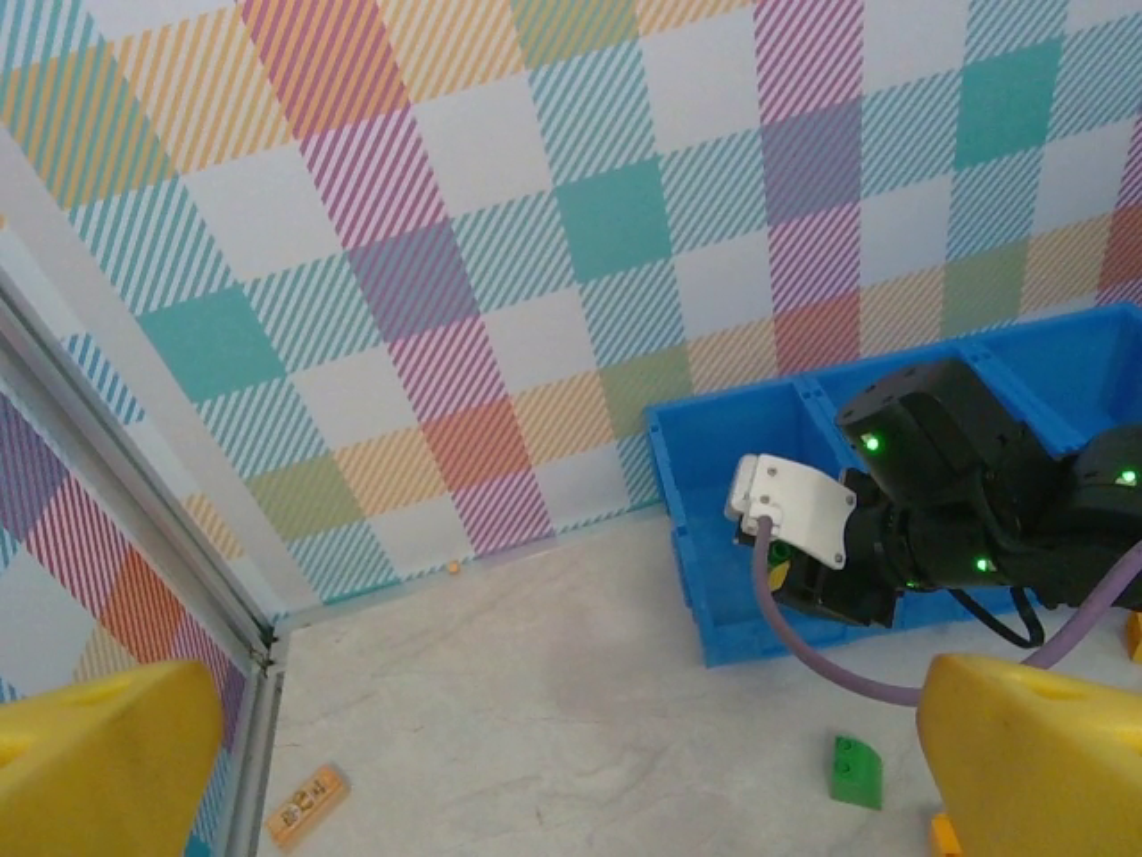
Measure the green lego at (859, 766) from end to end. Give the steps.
True size ≈ 3.8 cm
Endpoints: (855, 803), (862, 743)
Apparent size = √((862 − 855)² + (803 − 743)²) = 60 px
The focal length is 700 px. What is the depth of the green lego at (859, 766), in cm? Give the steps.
Depth = focal length × true size ÷ apparent size = 700 × 3.8 ÷ 60 = 44.3 cm
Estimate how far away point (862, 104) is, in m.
0.570
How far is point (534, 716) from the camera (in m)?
0.576
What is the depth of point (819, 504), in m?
0.443
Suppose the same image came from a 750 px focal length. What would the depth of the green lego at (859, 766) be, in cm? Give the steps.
Depth = focal length × true size ÷ apparent size = 750 × 3.8 ÷ 60 = 47.5 cm
